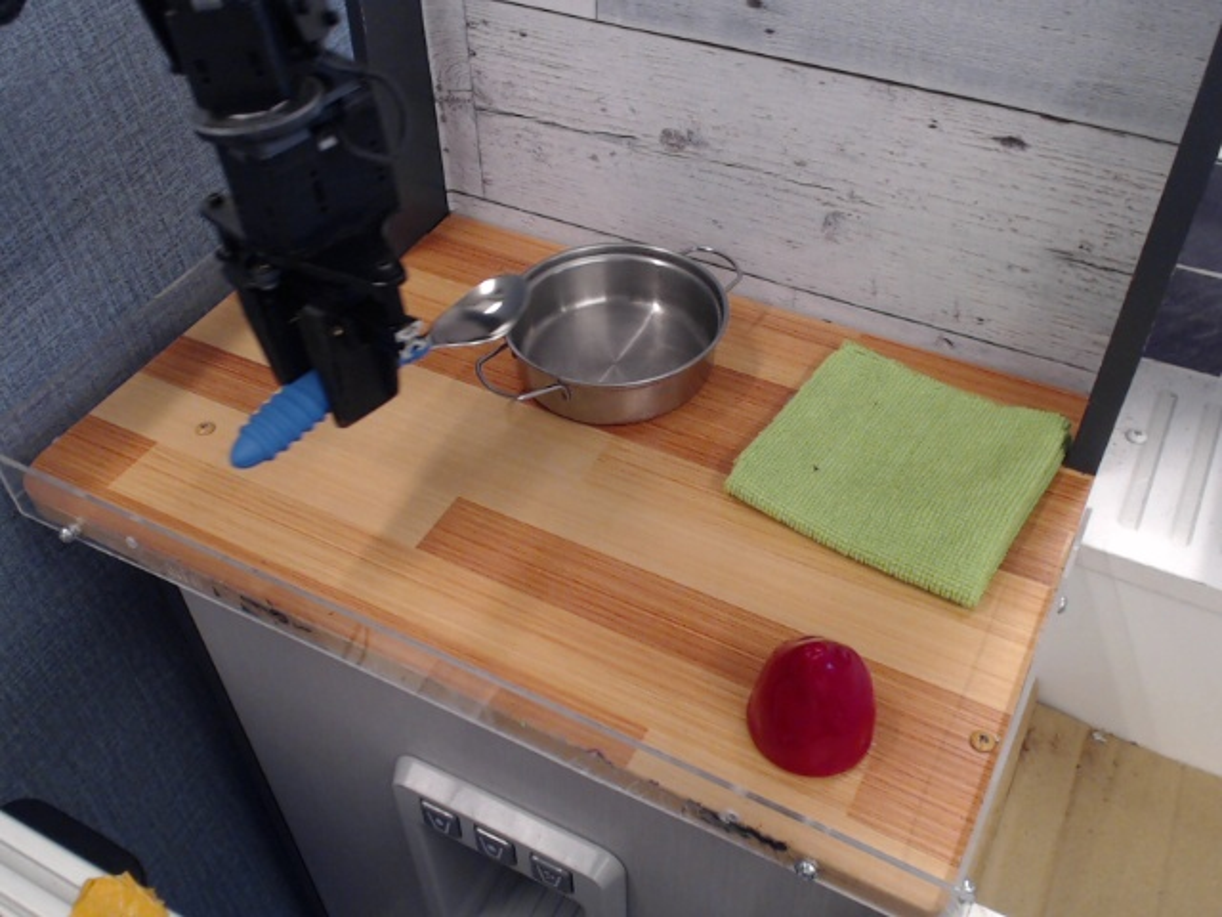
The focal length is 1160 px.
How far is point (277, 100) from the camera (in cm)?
34.0
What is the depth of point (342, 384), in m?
0.386
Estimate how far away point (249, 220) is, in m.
0.371
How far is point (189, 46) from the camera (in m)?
0.331
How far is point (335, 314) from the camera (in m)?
0.369
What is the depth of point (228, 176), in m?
0.365
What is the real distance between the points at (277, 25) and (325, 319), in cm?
8.8
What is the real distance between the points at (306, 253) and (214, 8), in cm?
7.6
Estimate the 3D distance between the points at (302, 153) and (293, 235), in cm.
2.5
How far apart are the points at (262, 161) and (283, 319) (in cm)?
7.2
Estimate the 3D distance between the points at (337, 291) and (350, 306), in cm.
0.6
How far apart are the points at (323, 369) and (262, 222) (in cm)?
5.1
